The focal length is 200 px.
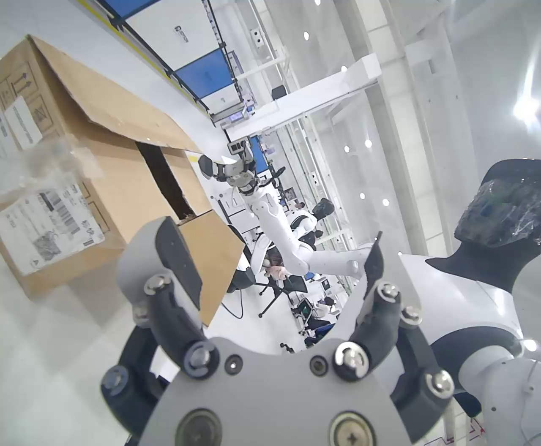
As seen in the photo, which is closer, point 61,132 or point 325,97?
point 61,132

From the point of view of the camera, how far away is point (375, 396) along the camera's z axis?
50 millimetres

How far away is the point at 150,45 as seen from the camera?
8.671 feet

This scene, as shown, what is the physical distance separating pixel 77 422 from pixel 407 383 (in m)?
0.362

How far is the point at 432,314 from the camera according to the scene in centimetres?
33.7

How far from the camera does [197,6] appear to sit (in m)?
2.354

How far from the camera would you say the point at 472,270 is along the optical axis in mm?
387

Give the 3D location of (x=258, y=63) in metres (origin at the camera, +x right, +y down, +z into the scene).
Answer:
(-0.478, -4.149, 5.064)

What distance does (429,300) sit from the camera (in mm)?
352

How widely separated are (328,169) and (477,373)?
6.389 meters

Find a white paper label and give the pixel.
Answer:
[50, 224]

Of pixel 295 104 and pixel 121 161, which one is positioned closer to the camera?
pixel 121 161

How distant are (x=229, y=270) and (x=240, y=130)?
630.3cm

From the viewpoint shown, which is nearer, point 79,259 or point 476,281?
point 79,259

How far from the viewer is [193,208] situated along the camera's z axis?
1.206ft

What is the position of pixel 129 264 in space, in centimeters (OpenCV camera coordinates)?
(-5.7, 1.6, 7.7)

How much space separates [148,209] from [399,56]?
5166mm

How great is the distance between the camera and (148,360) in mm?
72
